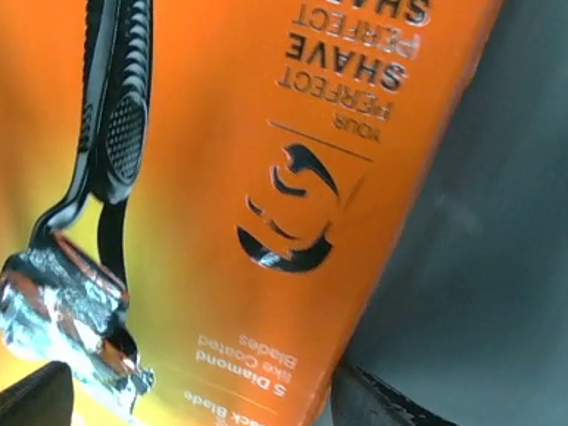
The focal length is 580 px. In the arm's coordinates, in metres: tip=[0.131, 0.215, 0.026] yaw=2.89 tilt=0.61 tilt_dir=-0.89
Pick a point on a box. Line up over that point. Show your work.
Box: at (245, 127)
Going straight down, the gripper lands at: (198, 372)
Error right in the picture ≈ 0.016 m
Error up in the picture ≈ 0.067 m
Picture right, in the arm's axes = (cos(yaw), sin(yaw)) = (cos(2.89), sin(2.89)) = (-0.969, 0.249)
Picture up, in the arm's axes = (-sin(yaw), cos(yaw)) = (-0.249, -0.969)
Move = error right × picture right + error up × picture up = 0.016 × (-0.969, 0.249) + 0.067 × (-0.249, -0.969) = (-0.032, -0.061) m
New position = tip + move = (0.131, 0.215) + (-0.032, -0.061) = (0.099, 0.154) m
Length of the move = √((-0.032)² + (-0.061)²) = 0.069 m
Already lined up (within 0.02 m)? 0.069 ≥ 0.02, so no
